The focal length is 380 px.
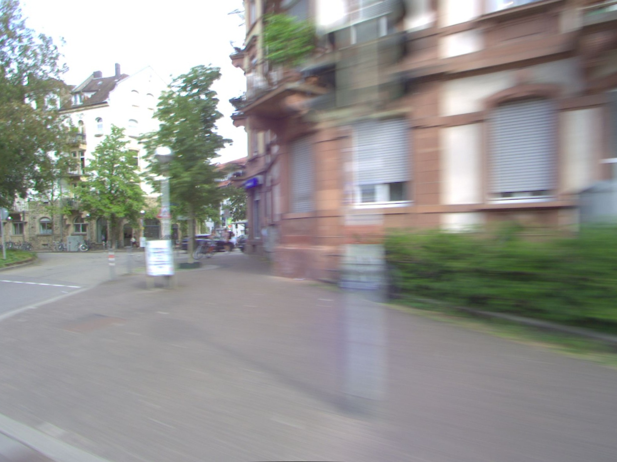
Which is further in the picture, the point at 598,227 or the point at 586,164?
the point at 586,164

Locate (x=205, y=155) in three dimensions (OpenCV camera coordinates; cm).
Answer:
(-409, -287, 1490)

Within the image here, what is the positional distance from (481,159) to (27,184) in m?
26.0

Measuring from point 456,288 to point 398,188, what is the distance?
3.99 meters

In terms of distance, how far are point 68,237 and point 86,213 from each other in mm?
5226

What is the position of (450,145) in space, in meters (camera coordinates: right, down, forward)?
(3.09, -1.79, 8.42)

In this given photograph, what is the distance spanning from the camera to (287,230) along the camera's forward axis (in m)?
10.8

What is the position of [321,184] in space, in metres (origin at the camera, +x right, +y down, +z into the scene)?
(0.33, -1.11, 9.59)

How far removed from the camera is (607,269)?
4247 mm

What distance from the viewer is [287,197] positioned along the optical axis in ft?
35.6

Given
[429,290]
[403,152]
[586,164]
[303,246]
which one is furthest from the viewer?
[303,246]

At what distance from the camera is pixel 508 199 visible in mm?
8118

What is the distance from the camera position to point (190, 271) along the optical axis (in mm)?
13059

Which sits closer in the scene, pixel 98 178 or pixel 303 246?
pixel 303 246

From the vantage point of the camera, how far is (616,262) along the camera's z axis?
4401 millimetres

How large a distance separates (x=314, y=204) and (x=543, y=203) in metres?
4.97

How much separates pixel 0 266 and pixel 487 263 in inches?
773

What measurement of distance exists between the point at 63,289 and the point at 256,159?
13117 mm

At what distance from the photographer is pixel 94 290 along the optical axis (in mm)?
10177

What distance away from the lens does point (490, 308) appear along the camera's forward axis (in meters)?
5.42

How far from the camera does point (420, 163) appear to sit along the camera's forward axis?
853 cm

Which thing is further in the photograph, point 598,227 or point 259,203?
point 259,203

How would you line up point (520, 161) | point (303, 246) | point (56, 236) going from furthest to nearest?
point (56, 236) → point (303, 246) → point (520, 161)
